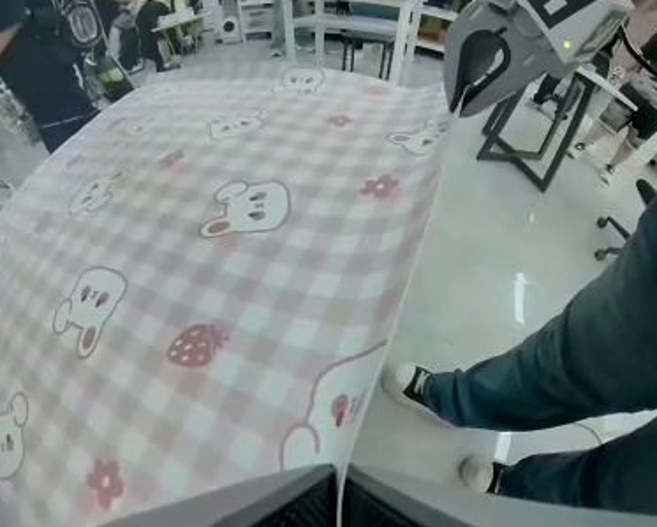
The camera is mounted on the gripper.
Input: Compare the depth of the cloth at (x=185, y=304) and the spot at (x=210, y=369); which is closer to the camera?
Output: spot at (x=210, y=369)
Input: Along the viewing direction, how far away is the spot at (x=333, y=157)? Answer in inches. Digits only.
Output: 12.0
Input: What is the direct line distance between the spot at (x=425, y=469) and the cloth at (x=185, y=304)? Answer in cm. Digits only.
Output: 80.9
